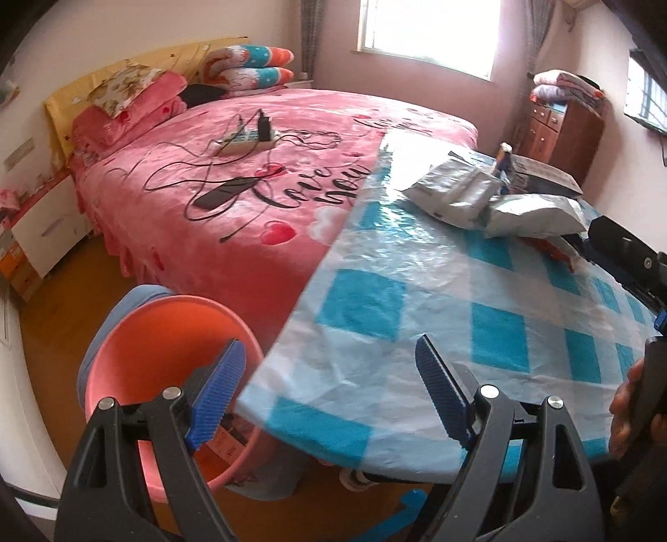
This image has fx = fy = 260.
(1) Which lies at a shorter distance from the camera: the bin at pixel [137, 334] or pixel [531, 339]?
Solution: Pixel [531, 339] is nearer the lens.
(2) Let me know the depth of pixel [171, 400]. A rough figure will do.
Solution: It's 0.06 m away.
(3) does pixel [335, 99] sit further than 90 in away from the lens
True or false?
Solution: False.
